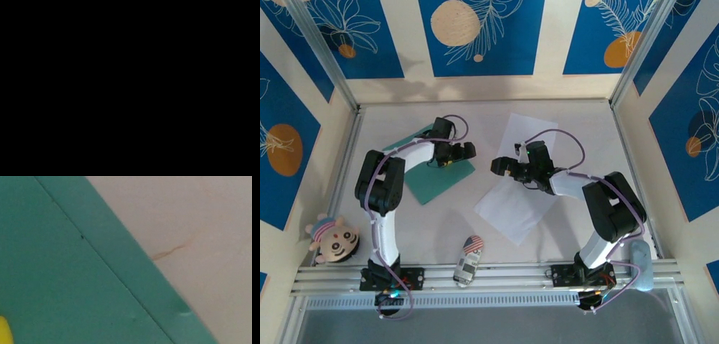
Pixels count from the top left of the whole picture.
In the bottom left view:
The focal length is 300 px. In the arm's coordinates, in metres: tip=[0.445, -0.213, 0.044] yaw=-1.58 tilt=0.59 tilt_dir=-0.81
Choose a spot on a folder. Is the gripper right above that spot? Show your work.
Folder: pixel (24, 266)
Spot straight below the gripper: (133, 310)
Offset right in the image: about -0.037 m
Offset up in the image: about 0.021 m
Image right, in the arm's axes = (cos(yaw), sin(yaw)) = (cos(-1.58), sin(-1.58)) = (-0.009, -1.000)
Image up, in the arm's axes = (-sin(yaw), cos(yaw)) = (1.000, -0.009)
Move = offset right * image right + offset up * image up = -0.037 * (-0.009, -1.000) + 0.021 * (1.000, -0.009) = (0.021, 0.037) m
Goal = tip + move = (0.445, -0.213) + (0.021, 0.037) = (0.466, -0.176) m
Length of the move = sqrt(0.021^2 + 0.037^2) = 0.043 m
Lined up (within 0.02 m)? 0.043 >= 0.02, so no
